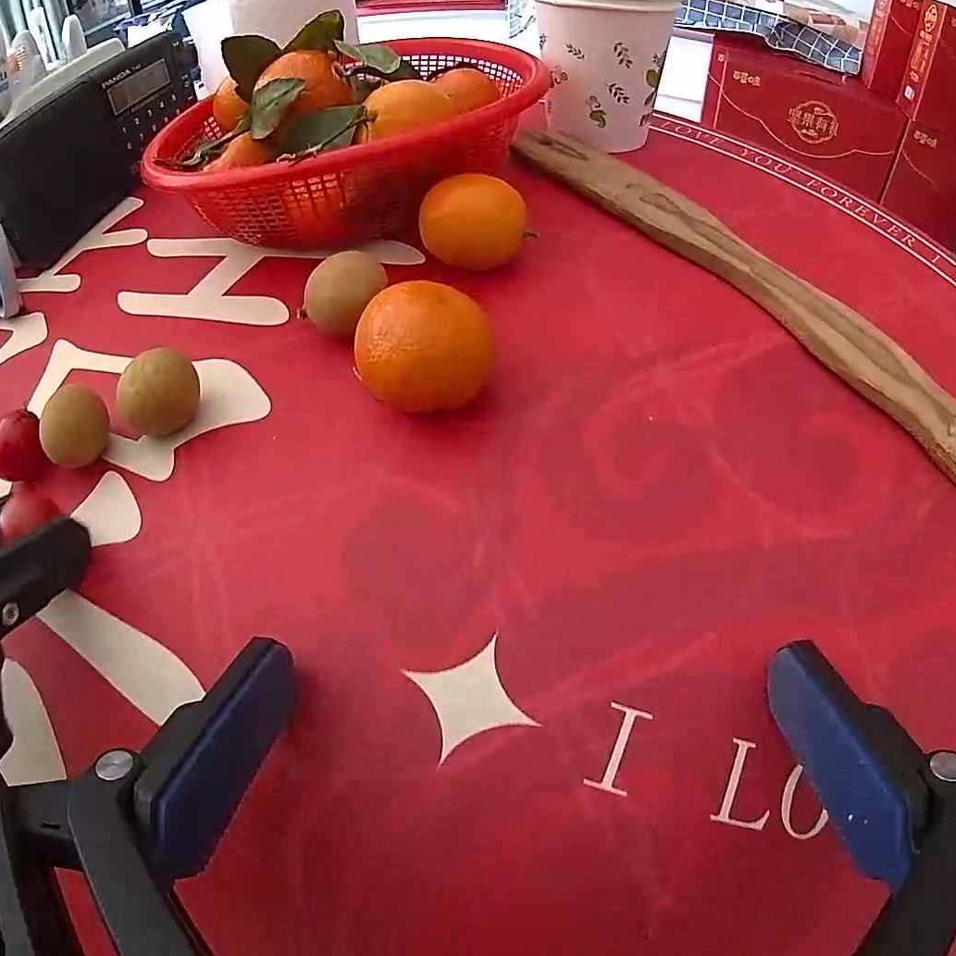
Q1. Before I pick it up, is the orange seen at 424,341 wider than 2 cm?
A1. yes

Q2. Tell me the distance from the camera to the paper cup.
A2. Estimated at 18.8 cm.

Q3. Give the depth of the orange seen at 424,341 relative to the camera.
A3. About 12.9 cm.

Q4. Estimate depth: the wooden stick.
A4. Somewhere near 16.2 cm.

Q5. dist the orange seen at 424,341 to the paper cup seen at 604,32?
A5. About 17.9 cm, straight-line.

